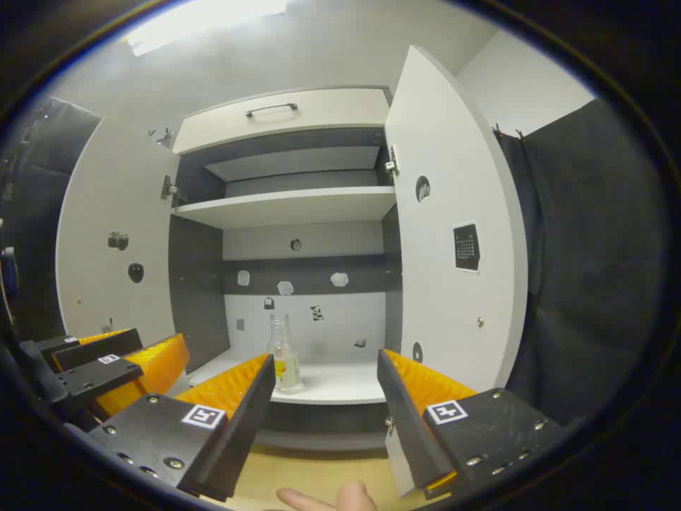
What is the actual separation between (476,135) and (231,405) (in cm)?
24.9

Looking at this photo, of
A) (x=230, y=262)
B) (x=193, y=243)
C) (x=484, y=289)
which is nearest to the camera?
(x=484, y=289)

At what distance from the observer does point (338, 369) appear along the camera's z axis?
0.56m

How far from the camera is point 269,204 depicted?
0.43m

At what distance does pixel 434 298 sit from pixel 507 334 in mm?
142

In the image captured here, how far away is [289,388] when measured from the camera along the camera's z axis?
404mm

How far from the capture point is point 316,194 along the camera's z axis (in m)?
0.40

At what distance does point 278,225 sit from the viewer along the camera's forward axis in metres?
0.66

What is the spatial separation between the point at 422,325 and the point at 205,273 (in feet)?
1.77

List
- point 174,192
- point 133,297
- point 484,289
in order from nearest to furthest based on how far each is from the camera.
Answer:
point 484,289 < point 133,297 < point 174,192

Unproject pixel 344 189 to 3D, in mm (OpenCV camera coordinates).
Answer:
(9, -136, 399)

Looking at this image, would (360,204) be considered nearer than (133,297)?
No

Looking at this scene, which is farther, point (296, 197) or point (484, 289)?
point (296, 197)

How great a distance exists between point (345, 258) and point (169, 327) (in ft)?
1.69

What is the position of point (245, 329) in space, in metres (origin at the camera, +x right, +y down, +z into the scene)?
(-0.302, 0.272, 0.649)

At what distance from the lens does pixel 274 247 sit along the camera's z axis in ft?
2.22

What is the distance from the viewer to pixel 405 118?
0.904 feet

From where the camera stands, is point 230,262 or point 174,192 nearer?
point 174,192

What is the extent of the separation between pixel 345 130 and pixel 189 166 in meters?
0.39

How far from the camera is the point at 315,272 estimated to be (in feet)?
2.22

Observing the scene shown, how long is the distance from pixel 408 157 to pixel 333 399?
52.6 cm

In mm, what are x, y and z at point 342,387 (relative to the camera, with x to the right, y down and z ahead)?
(12, 347, 448)

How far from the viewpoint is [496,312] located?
0.14 metres
